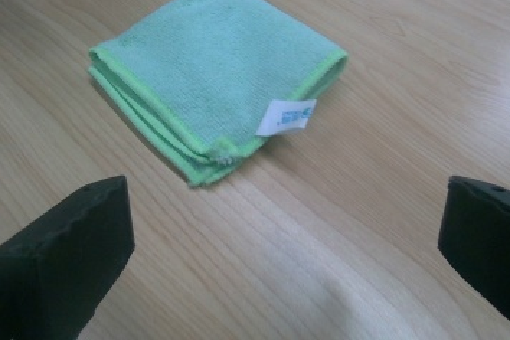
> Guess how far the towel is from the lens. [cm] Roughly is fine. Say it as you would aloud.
Twenty centimetres.
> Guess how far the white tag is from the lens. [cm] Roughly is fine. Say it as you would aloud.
Eighteen centimetres.
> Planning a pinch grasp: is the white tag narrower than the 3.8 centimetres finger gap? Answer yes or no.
Yes.
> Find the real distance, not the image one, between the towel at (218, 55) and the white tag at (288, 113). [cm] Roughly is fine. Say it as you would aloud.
Six centimetres.
